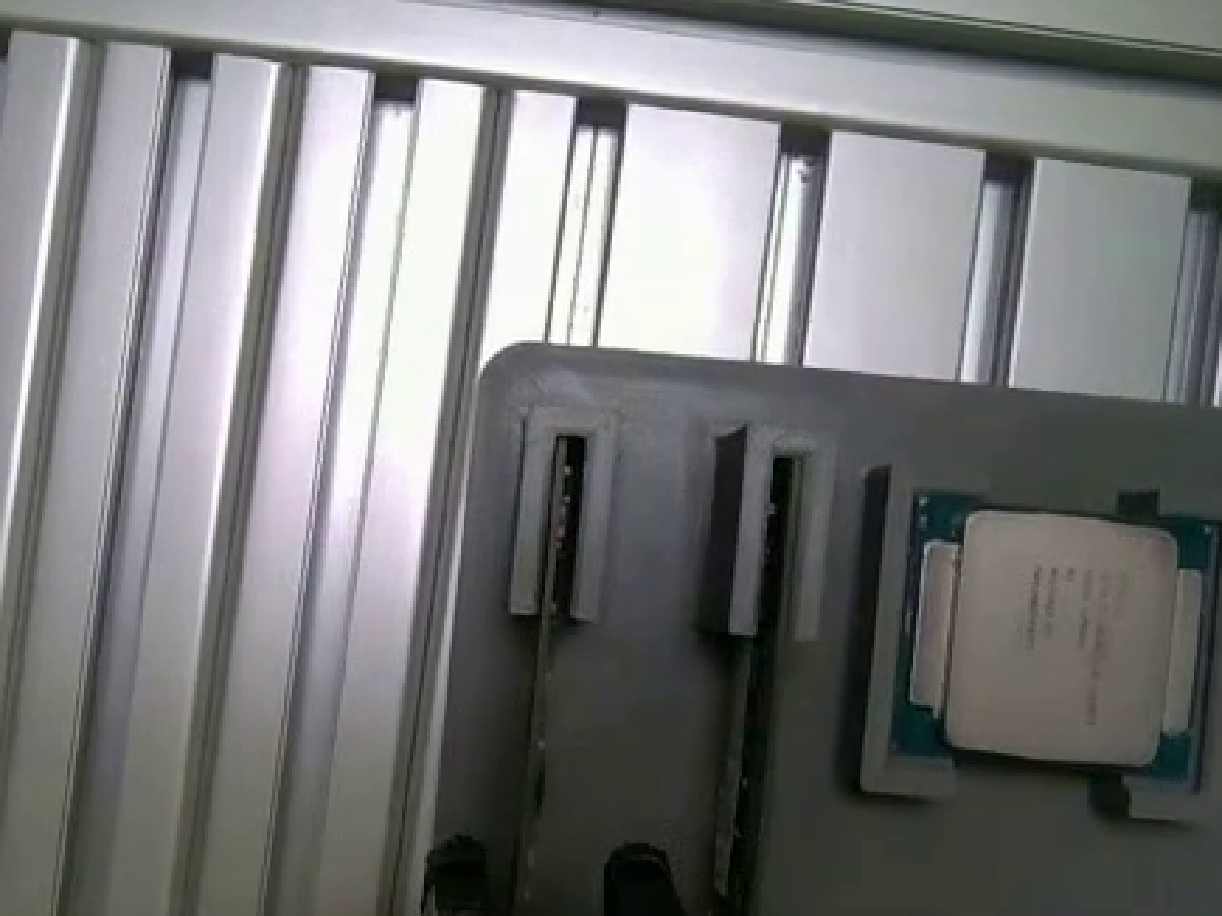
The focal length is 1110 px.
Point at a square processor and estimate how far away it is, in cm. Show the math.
Position in the image: (1054, 630)
Edges: (907, 620), (1206, 652)
Apparent span = √((1206 − 907)² + (652 − 620)²) = 301 px
Real span ≈ 5.2 cm
Distance from the camera = focal length × real span / apparent span = 1110 × 5.2 / 301 = 19.2 cm
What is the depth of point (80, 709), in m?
0.214
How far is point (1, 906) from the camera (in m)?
0.213
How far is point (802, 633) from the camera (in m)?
0.178
